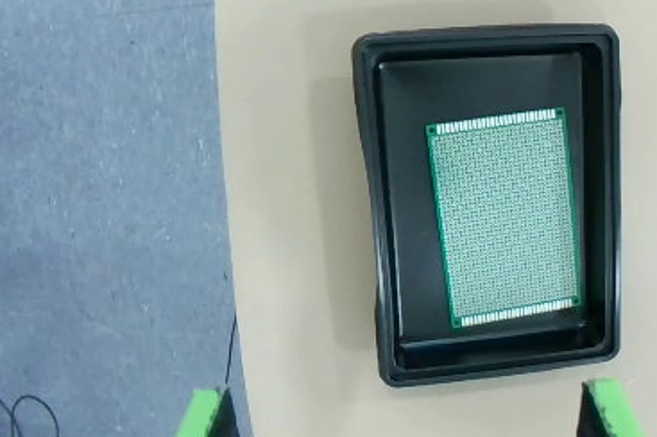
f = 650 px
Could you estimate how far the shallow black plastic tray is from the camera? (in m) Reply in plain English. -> Maybe 0.342 m.
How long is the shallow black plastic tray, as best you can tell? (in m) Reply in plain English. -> Probably 0.189 m.
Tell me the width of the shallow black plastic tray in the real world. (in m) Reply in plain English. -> Around 0.134 m, I'd say.
